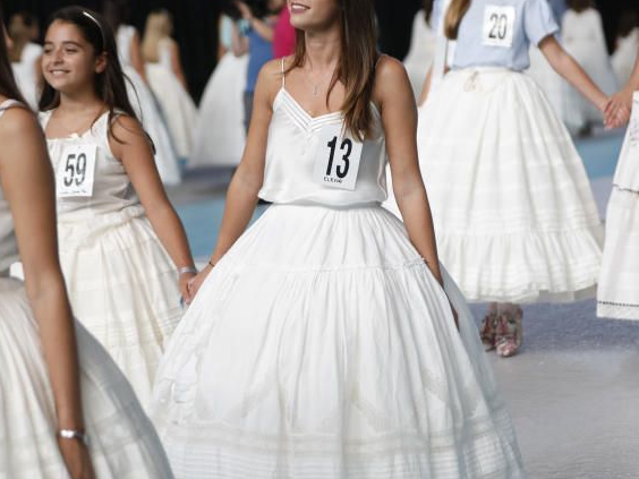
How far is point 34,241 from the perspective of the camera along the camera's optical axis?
3777 millimetres

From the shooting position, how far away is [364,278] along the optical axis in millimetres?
5210

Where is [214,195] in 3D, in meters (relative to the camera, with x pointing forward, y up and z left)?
(18.01, 0.29, 0.70)

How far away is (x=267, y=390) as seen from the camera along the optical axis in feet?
17.0

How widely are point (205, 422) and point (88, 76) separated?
188 centimetres

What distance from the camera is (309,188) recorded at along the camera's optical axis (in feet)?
17.8

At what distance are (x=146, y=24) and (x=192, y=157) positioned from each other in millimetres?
3597

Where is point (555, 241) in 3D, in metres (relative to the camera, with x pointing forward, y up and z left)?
(9.01, -0.01, -0.79)

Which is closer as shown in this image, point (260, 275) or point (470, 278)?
point (260, 275)

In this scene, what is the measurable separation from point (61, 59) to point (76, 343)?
3157 mm

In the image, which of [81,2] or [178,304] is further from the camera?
[81,2]

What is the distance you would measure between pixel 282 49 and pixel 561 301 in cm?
613

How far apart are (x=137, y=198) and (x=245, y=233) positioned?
4.99ft

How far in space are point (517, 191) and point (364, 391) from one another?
398cm

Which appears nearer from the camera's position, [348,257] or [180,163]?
[348,257]

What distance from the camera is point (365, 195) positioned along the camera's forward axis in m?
5.44

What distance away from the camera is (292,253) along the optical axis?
5.33 m

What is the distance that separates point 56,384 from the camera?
3.70m

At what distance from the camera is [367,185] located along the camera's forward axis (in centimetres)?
546

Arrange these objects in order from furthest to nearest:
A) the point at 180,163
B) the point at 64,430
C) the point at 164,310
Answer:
the point at 180,163
the point at 164,310
the point at 64,430

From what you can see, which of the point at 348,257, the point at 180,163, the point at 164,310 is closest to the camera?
the point at 348,257

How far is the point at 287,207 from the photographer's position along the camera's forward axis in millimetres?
5506

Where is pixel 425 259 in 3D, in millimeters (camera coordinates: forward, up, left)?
(5362, -40, -210)
